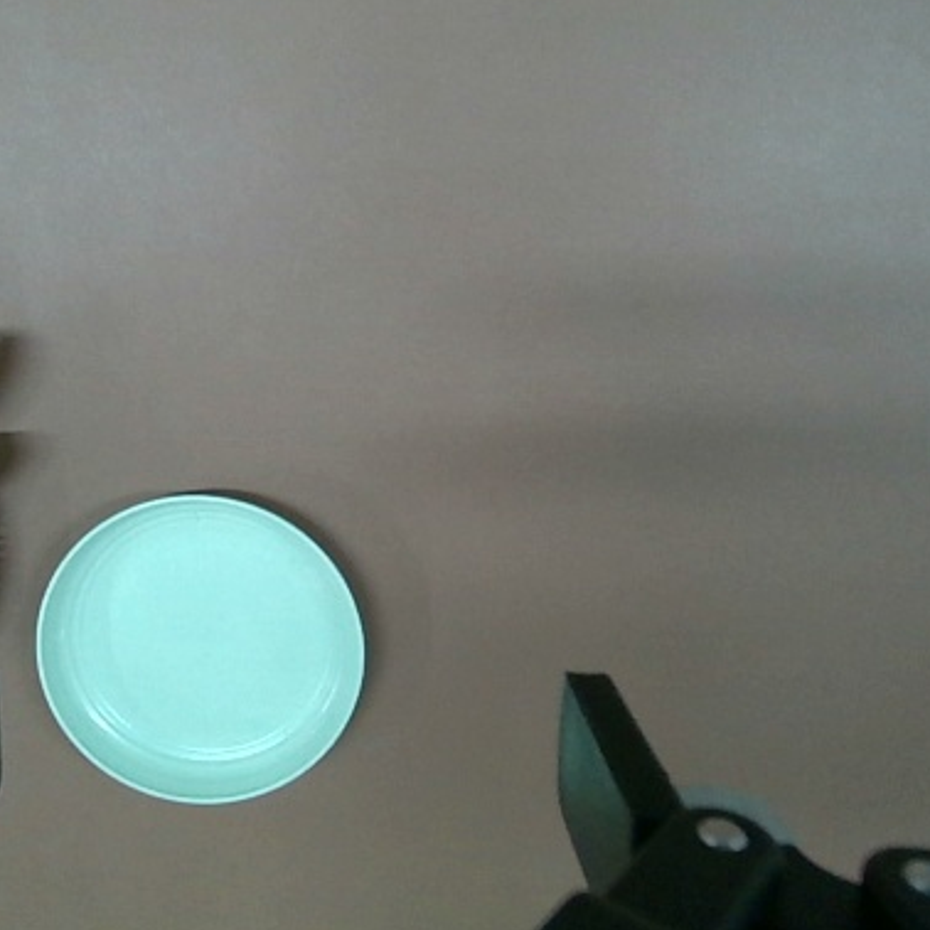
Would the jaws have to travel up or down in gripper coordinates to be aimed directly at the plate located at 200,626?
Down.
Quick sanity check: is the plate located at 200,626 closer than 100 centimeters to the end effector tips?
Yes.
